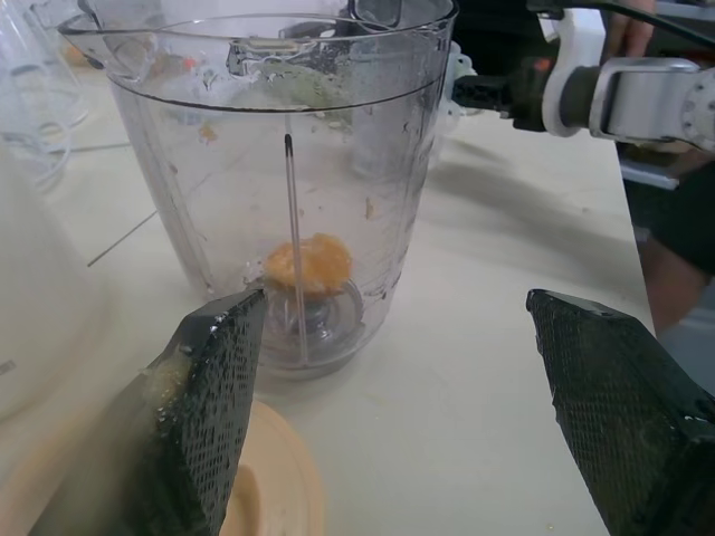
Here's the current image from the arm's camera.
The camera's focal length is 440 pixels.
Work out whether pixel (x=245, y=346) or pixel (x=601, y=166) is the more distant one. pixel (x=601, y=166)
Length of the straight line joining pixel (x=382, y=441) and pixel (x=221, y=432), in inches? 6.3 inches
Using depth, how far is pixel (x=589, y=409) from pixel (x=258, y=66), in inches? 4.2 inches
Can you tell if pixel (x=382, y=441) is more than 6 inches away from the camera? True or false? true
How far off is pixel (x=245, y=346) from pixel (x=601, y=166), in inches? 19.2 inches
